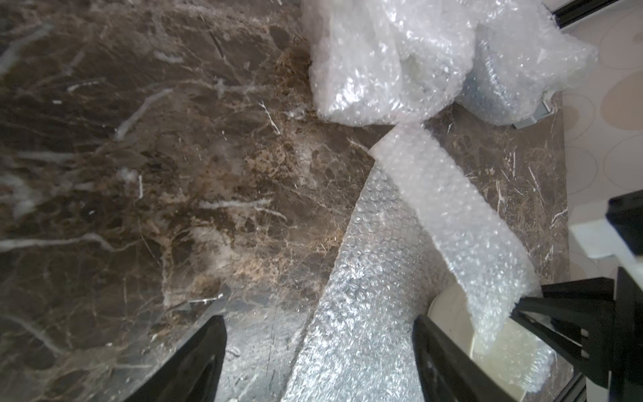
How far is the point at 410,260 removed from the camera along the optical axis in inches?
9.48

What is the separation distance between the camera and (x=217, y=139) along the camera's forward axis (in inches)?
6.03

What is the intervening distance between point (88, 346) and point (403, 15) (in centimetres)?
25.2

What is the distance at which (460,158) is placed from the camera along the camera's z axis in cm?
29.1

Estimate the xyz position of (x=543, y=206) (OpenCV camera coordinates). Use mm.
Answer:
(413, 10, 412)

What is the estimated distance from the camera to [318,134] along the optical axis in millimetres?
191

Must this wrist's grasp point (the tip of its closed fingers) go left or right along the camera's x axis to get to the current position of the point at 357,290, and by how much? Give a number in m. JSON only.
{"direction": "right", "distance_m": 0.035}

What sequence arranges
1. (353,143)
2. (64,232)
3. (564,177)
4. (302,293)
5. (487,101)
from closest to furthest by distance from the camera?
(64,232)
(302,293)
(353,143)
(487,101)
(564,177)

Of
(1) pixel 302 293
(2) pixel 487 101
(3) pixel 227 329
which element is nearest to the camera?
(3) pixel 227 329

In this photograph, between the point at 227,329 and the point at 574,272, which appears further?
the point at 574,272

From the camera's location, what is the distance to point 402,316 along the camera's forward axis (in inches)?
9.17

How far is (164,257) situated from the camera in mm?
137

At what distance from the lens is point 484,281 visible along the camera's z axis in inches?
7.80

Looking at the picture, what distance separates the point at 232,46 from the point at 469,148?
29.9 centimetres

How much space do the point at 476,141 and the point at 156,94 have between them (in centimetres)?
36.0

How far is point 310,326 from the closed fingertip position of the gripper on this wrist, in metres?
0.098

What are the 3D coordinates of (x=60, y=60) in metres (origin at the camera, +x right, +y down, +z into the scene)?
(-0.135, -0.069, 0.118)

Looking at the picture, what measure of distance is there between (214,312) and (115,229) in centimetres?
7.5

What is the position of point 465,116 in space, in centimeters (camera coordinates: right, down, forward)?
(19.5, -10.5, 29.7)

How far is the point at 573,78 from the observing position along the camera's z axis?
23.4 centimetres

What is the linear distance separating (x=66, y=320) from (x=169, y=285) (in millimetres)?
46

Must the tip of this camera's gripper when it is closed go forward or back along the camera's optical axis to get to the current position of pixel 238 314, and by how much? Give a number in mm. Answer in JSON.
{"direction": "forward", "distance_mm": 62}

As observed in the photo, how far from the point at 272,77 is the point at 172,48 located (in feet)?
0.211

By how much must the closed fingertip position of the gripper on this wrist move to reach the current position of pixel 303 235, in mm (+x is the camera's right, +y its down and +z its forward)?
(-12, -24, 86)

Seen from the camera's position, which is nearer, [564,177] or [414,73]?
[414,73]

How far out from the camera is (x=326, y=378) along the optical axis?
0.619 ft

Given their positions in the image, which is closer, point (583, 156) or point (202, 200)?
point (202, 200)
